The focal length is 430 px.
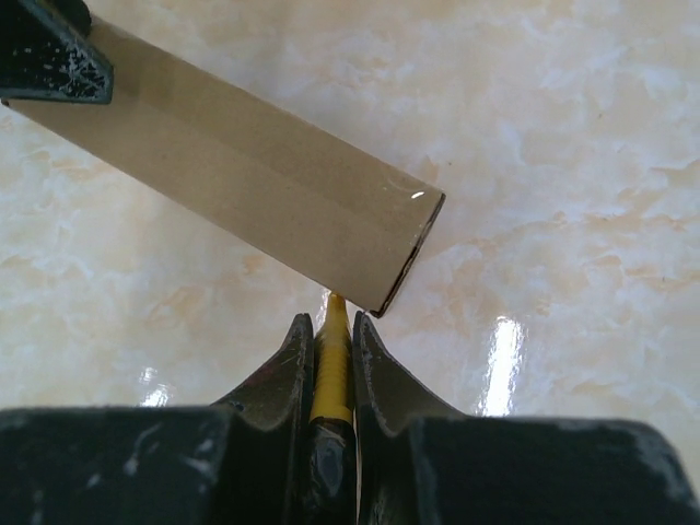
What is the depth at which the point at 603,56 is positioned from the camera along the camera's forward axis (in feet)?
0.800

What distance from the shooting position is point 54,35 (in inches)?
4.77

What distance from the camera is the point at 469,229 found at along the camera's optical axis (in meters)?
0.243

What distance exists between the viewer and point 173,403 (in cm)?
25.2

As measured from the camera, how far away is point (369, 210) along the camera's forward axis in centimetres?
15.4

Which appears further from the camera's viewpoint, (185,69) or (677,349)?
(677,349)

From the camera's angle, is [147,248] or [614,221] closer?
[614,221]

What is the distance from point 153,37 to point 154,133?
0.153m

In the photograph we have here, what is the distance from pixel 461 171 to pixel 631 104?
103 mm

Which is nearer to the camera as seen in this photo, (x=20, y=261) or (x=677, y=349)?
(x=677, y=349)

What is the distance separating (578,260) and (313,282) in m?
0.149

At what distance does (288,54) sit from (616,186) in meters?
0.208

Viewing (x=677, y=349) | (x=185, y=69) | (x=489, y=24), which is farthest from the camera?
(x=489, y=24)

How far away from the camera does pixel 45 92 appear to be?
0.128 meters

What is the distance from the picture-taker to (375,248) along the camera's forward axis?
0.153 m

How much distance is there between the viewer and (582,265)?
0.235 metres

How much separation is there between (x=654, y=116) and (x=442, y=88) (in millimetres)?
119

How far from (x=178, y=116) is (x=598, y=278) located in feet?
0.734

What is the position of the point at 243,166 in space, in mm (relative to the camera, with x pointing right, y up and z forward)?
(-40, 37, 160)

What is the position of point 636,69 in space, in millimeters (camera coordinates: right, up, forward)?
(163, 112, 241)

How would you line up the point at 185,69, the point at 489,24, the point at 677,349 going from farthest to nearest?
the point at 489,24 → the point at 677,349 → the point at 185,69

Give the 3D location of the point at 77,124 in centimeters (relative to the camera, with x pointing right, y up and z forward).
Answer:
(-11.0, 5.7, 17.0)

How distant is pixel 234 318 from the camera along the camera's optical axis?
25.2 centimetres
